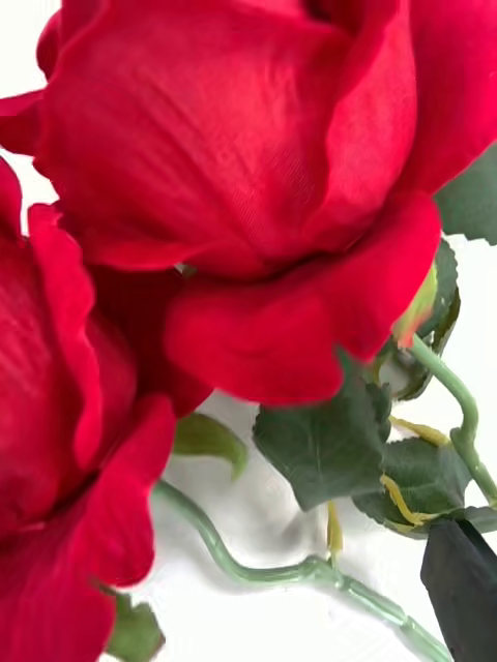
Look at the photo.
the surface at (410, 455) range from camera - 5.0 in
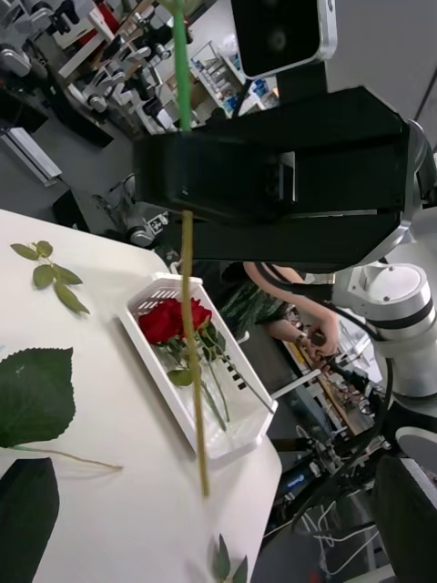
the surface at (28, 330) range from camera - 19.3 in
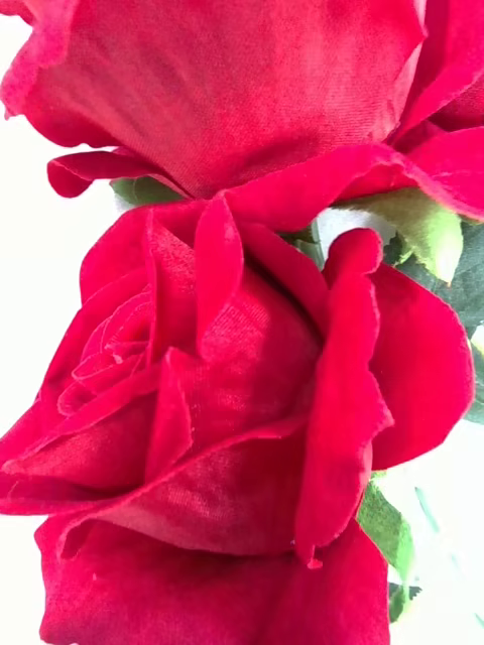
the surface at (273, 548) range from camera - 3.0 in
